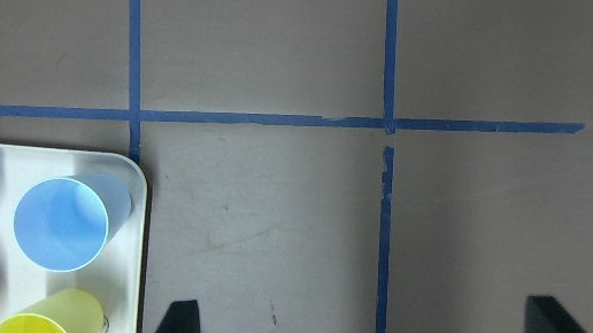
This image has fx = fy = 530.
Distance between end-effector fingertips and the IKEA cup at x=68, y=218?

Around 14.6 in

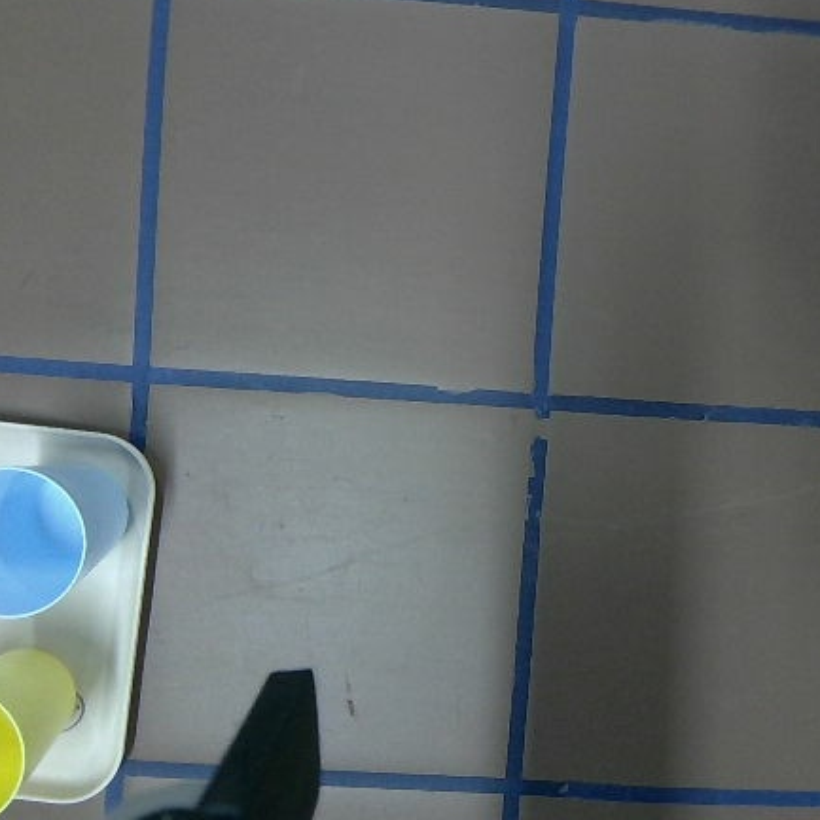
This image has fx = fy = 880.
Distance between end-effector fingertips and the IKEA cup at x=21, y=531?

Around 16.3 in

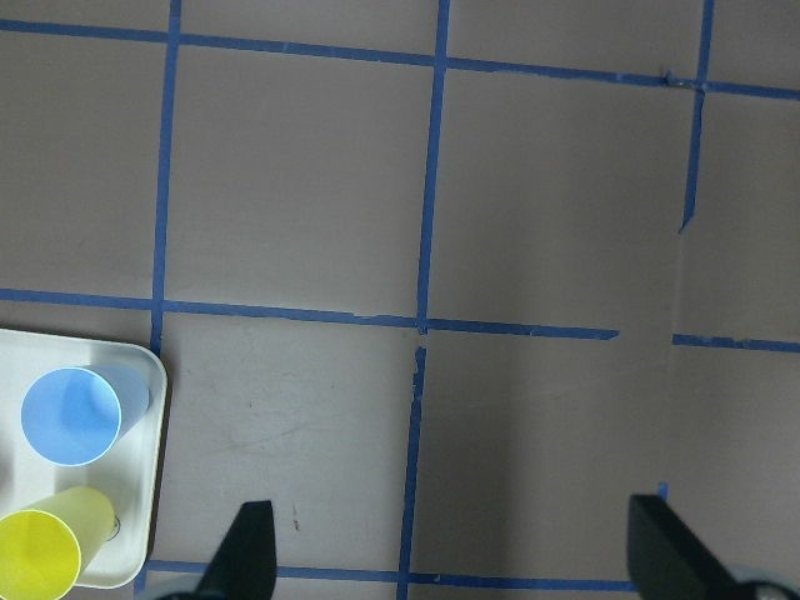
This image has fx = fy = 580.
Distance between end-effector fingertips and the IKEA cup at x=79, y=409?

Around 16.4 in

